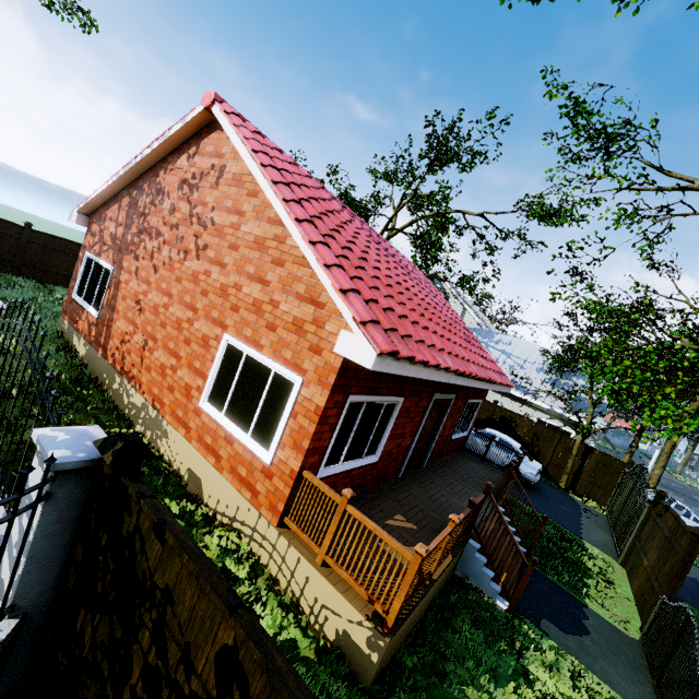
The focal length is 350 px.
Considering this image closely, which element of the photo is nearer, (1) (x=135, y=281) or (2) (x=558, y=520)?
(1) (x=135, y=281)

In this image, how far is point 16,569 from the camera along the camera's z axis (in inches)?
94.1

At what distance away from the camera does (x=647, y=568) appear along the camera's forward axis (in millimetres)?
8852

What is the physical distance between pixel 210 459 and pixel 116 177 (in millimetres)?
7694

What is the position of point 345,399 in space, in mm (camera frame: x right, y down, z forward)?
(-57, 742, 5219)

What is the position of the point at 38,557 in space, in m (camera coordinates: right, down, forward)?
(-2.27, 1.52, 2.56)

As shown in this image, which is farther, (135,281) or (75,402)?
(135,281)

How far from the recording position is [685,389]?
8.67m

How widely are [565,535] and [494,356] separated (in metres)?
13.0

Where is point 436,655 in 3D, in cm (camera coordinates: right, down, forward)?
(119, 420, 479)

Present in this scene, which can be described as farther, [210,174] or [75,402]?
[75,402]

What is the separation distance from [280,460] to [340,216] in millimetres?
5400

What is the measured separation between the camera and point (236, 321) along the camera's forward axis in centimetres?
606

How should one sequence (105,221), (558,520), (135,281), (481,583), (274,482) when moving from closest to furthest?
(274,482) < (481,583) < (135,281) < (105,221) < (558,520)

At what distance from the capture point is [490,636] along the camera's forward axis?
5508 mm

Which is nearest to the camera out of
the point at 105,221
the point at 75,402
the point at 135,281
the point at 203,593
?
the point at 203,593

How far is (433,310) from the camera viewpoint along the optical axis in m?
9.16

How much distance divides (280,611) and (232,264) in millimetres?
5350

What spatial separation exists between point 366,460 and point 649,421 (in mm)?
6694

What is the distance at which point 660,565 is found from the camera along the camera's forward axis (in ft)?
27.3

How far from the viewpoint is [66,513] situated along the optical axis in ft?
8.52

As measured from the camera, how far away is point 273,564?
4.95m

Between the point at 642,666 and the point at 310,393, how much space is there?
8.24 meters
